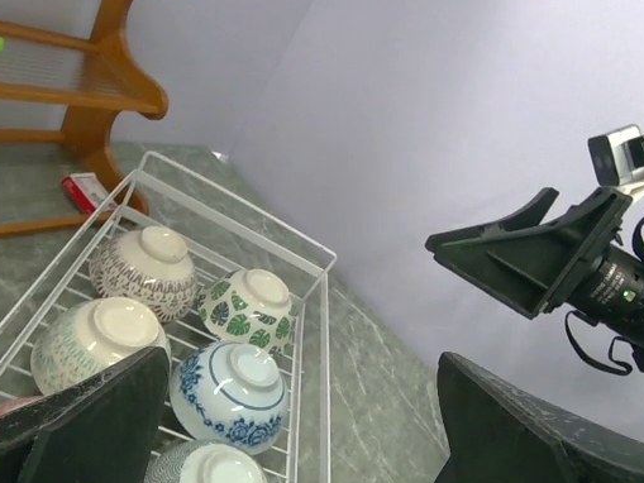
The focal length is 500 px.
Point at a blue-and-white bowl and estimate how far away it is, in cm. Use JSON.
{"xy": [228, 393], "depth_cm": 42.0}
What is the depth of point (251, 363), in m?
0.445
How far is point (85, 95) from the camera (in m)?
0.518
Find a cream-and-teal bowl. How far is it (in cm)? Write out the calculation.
Location: (246, 309)
Edges: (204, 291), (292, 321)
Size in the image = √((292 - 204)² + (321 - 291)²) = 93 px
Real size ≈ 10.4 cm
Distance = focal length · real size / size in the image = 500 · 10.4 / 93 = 55.9 cm
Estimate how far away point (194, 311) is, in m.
0.604
